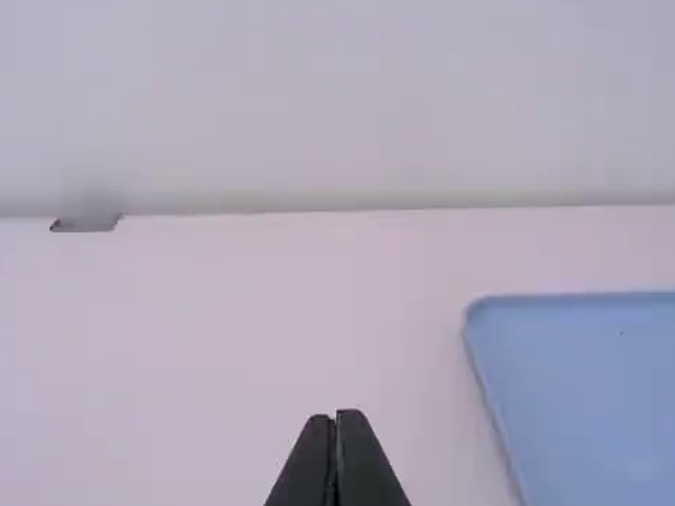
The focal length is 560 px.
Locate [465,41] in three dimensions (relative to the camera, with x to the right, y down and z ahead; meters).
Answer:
(0.121, -0.200, 0.519)

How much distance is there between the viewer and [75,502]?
300mm

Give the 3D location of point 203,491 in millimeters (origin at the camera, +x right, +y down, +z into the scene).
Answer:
(-73, 130, 305)

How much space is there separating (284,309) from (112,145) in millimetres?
274

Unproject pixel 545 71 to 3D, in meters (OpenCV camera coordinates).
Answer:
(0.202, -0.177, 0.536)

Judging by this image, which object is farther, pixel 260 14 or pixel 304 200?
pixel 304 200

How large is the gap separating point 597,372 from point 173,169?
435 millimetres

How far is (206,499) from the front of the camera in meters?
0.301

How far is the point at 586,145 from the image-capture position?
1.894ft

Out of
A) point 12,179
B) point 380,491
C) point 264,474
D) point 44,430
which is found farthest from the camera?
point 12,179

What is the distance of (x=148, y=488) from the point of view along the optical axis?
307 millimetres

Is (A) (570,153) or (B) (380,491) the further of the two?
(A) (570,153)

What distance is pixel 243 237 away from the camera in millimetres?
532

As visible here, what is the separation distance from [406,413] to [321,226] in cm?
24.2

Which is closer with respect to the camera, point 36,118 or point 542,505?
point 542,505

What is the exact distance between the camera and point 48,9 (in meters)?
0.493

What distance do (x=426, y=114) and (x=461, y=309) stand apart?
21.8 cm

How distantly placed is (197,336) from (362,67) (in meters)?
0.296

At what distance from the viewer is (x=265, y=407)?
0.355 meters

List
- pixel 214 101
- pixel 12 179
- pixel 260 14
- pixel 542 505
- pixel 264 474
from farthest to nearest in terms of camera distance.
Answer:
pixel 12 179, pixel 214 101, pixel 260 14, pixel 264 474, pixel 542 505

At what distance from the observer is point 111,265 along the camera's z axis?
49.0 cm

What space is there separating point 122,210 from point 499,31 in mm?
427

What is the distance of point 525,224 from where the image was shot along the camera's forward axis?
0.546 metres
